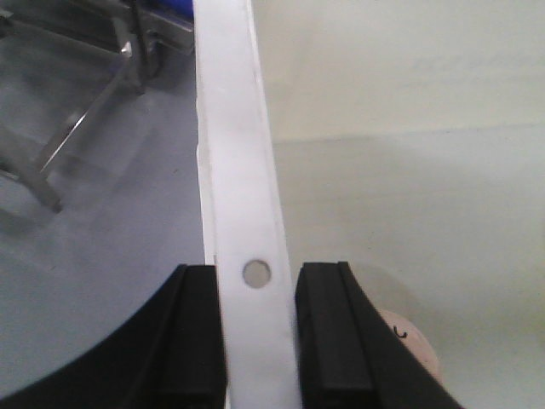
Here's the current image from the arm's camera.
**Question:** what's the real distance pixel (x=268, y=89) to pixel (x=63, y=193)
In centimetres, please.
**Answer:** 111 cm

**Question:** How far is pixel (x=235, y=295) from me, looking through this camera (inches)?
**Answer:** 4 in

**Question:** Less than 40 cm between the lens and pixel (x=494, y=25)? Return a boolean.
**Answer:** true

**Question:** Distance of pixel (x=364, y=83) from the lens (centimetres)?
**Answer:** 29 cm

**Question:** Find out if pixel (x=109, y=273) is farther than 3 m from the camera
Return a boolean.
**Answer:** false

